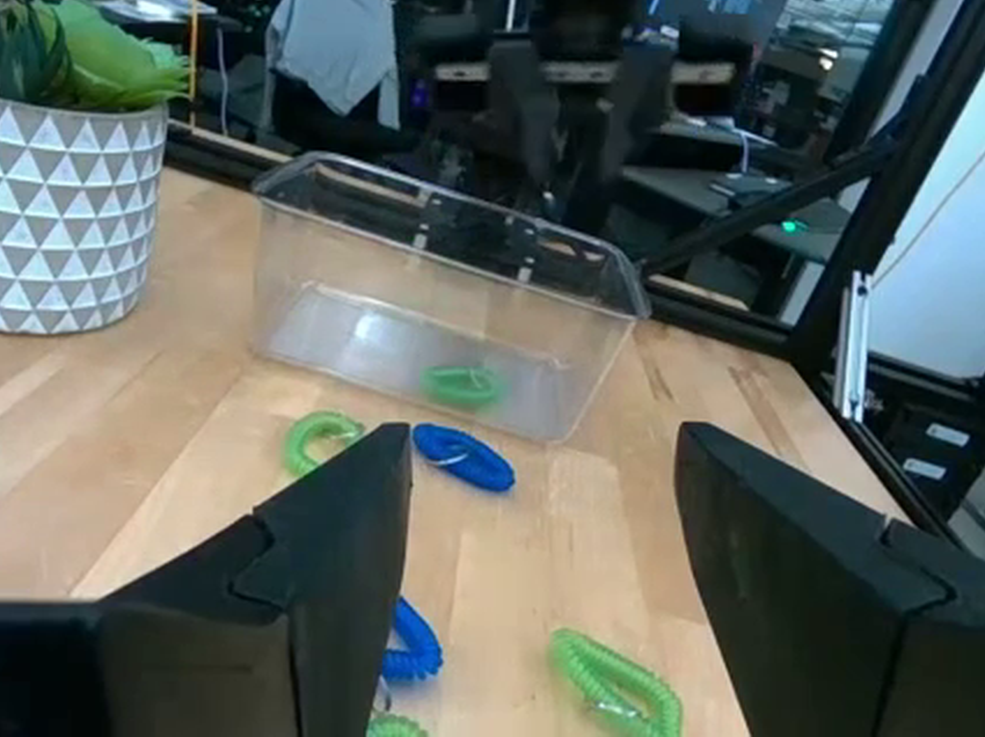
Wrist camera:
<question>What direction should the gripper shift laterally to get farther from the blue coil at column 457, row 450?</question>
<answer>Right.</answer>
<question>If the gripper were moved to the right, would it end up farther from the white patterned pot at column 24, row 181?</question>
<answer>Yes.</answer>
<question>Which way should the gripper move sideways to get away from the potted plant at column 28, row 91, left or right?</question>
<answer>Right.</answer>
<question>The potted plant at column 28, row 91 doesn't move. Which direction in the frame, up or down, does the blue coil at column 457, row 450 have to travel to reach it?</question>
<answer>Up.</answer>
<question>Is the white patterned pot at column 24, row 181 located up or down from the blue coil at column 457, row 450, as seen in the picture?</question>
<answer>Up.</answer>
